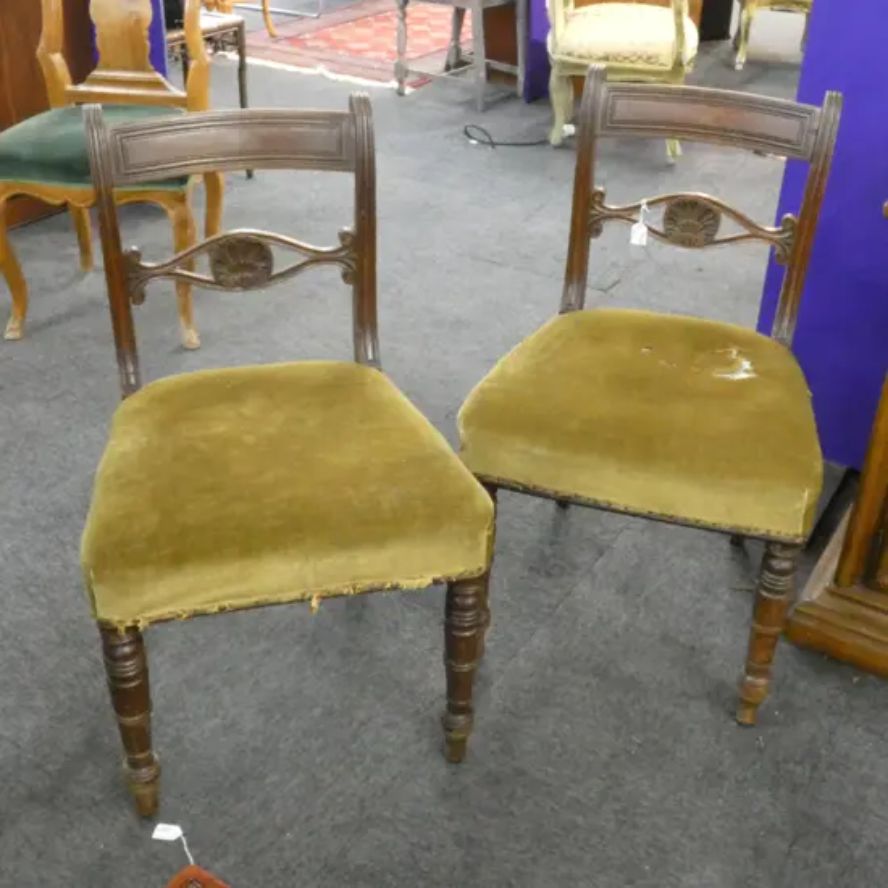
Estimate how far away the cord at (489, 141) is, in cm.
463.8
